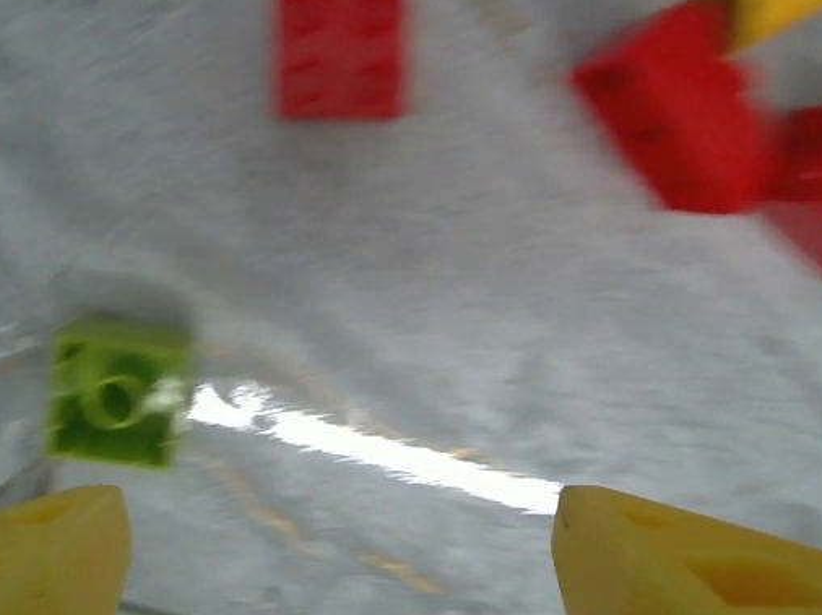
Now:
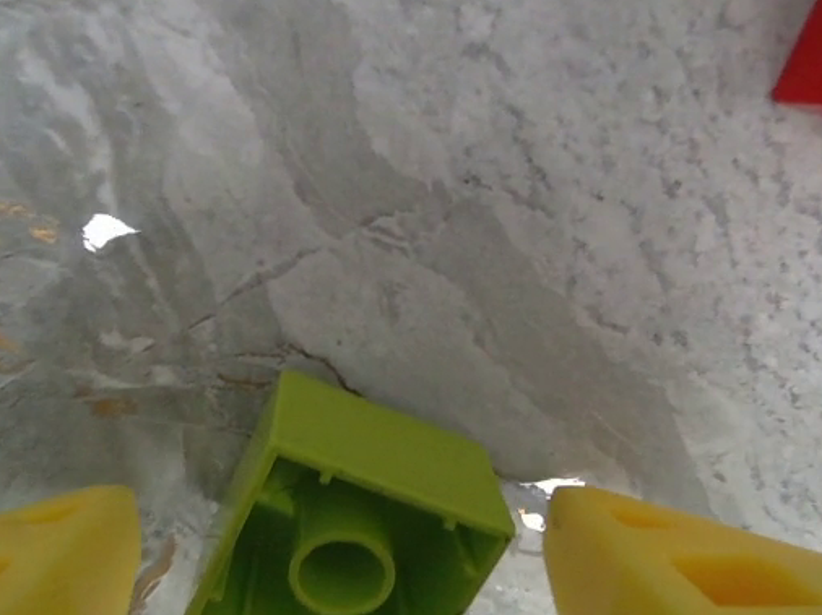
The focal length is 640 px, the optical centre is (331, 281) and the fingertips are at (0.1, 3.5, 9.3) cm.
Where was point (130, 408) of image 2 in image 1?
[15, 365]
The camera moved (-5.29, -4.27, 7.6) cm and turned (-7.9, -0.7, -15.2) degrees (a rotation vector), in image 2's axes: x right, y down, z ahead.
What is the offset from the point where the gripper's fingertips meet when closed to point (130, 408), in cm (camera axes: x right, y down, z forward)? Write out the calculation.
Same point in image 1: (15, 365)
Lens distortion: small
Without the rotation = (15, 365) rotated by (7.9, 0.7, 15.2) degrees = (25, 193)
Parallax in y = 193 - 408 = -215 px
Pixels from centre = 193 - 281 = -88 px
Depth = (focal length * move down - pixels from centre * move ahead) / parallax = (640 * (-4.27) - (-88) * 7.6) / (-215) = (-2732.8 - (-668.8)) / (-215) = -2064 / (-215) = 9.6 cm
Right of the camera = (x - centre x) * depth / focal length = (130 - 331) * 9.6 / 640 = -3.0 cm
Down from the camera = (y - centre y) * depth / focal length = (408 - 281) * 9.6 / 640 = 1.9 cm
From the fingertips = (right, down, depth) - fingertips = (-3.0, 1.9, 9.6) - (0.1, 3.5, 9.3) = (-3.1, -1.6, 0.3) cm
Between the fingers? maybe
